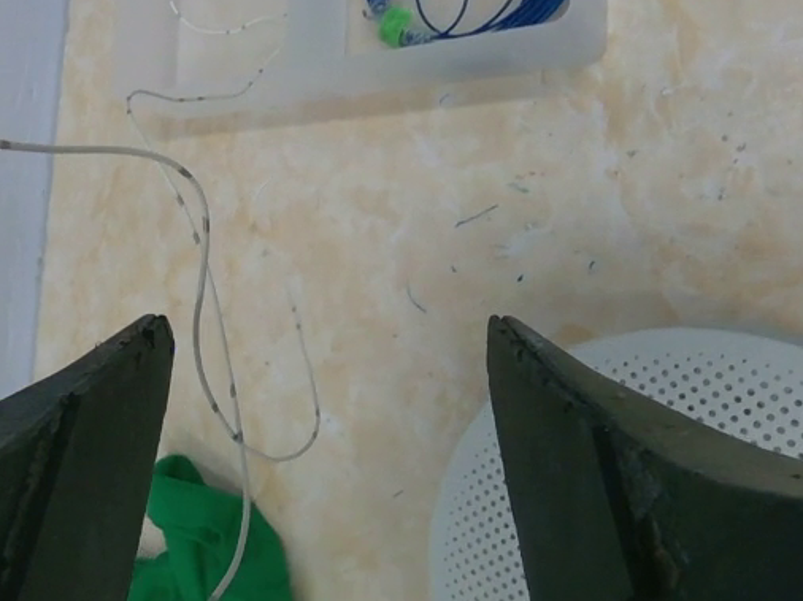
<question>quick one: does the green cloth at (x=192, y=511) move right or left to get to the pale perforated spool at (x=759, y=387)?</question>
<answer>Right.</answer>
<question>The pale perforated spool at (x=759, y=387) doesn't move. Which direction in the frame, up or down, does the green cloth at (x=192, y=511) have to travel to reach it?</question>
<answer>Up.</answer>
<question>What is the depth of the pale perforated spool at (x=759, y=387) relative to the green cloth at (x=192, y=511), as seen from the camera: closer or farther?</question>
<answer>Closer.</answer>
